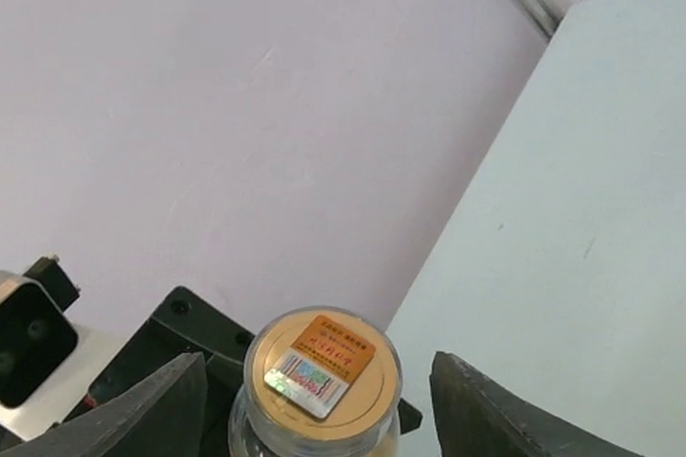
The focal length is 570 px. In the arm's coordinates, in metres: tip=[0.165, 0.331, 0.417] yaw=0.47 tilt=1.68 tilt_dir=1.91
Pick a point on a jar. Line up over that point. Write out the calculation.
Jar: at (312, 427)
Where the gripper would land: (316, 368)
Offset right in the picture ≈ 0.000 m
Offset up in the picture ≈ -0.020 m
Picture right, in the arm's axes = (cos(yaw), sin(yaw)) = (cos(0.47), sin(0.47)) = (0.892, 0.453)
Picture up, in the arm's axes = (-sin(yaw), cos(yaw)) = (-0.453, 0.892)
Move = offset right * picture right + offset up * picture up = 0.000 * (0.892, 0.453) + (-0.020) * (-0.453, 0.892) = (0.009, -0.018) m
New position = tip + move = (0.165, 0.331) + (0.009, -0.018) = (0.174, 0.313) m
Length of the move = sqrt(0.009^2 + (-0.018)^2) = 0.02012 m
Lined up already (within 0.02 m)? 0.02012 >= 0.02, so no
